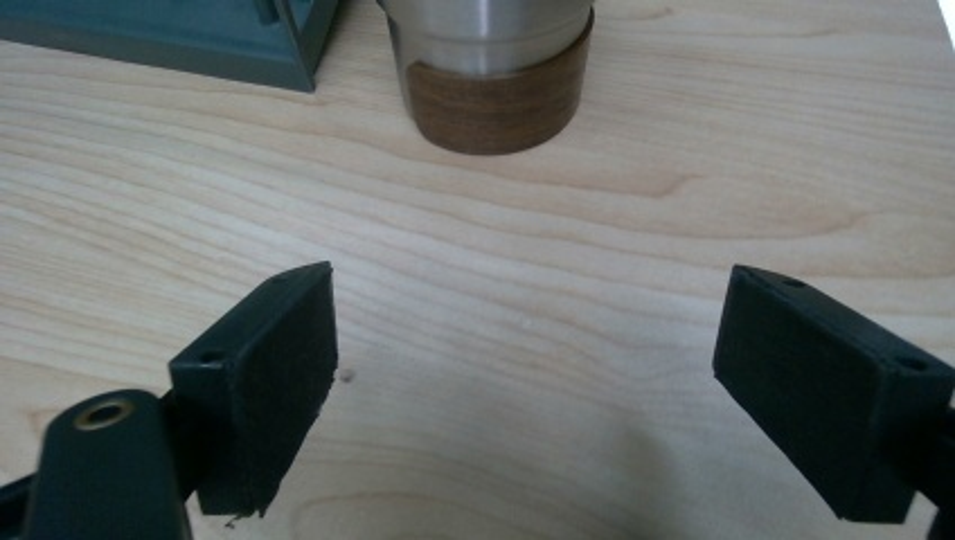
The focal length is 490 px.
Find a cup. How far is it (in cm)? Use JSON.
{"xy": [489, 52], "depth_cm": 13.5}
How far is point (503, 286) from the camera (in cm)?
14.1
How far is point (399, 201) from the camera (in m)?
0.159
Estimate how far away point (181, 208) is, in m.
0.161
